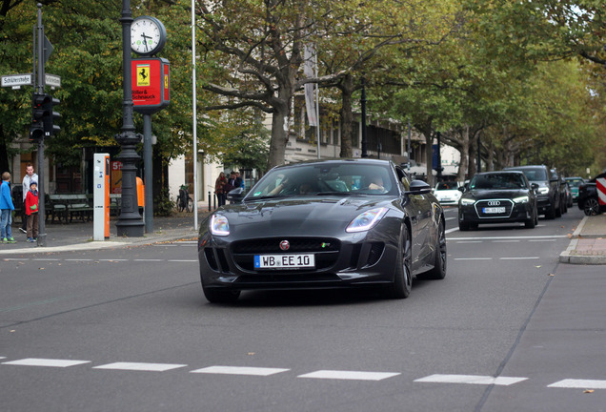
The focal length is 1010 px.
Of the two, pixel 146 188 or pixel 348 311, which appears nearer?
pixel 348 311

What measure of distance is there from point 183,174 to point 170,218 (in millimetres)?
20973

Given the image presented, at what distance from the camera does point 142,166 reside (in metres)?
37.8

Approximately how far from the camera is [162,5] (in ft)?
118

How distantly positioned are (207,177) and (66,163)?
67.1 feet

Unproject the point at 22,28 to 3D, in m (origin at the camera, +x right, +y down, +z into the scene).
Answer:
(-8.94, -5.66, 32.31)

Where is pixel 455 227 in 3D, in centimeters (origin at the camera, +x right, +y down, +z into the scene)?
(422, 59, 2800)

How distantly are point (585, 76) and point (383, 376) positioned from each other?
169 ft

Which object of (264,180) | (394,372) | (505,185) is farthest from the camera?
(505,185)

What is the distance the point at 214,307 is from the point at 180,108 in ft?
78.1

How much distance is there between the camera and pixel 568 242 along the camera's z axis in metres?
19.5

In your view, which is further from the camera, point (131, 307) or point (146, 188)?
point (146, 188)

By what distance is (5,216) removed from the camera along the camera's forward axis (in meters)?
24.2

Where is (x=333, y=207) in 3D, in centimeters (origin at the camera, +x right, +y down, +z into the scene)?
(29, 1, 979)

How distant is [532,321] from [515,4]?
24.6m

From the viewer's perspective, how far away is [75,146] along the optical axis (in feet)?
120

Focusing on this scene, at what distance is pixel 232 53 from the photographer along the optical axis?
35594mm

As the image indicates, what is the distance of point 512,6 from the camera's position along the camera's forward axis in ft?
104

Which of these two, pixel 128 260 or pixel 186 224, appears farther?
pixel 186 224

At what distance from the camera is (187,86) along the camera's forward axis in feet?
106

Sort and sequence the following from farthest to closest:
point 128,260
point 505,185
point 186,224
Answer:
point 186,224, point 505,185, point 128,260

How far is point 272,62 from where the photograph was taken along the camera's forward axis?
135ft

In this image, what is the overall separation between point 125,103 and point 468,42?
17.4 m
